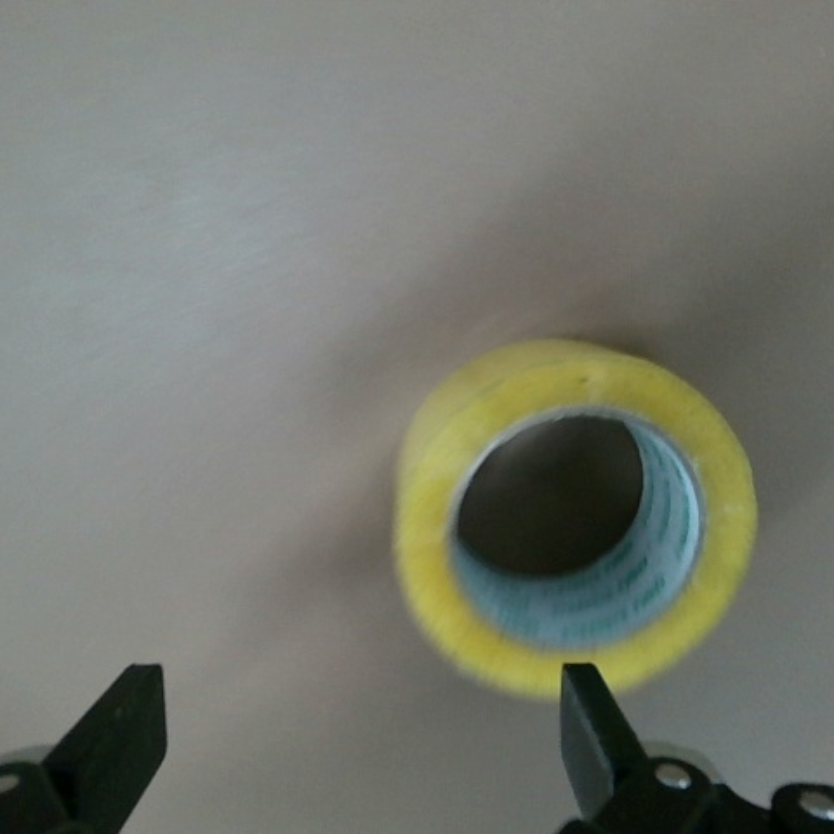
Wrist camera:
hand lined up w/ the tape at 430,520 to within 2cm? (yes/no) No.
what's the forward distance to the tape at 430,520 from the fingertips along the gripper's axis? Around 2.6cm.
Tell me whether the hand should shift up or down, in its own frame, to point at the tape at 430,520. Up.
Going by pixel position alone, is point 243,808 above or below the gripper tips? Below.
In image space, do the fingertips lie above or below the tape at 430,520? Below.
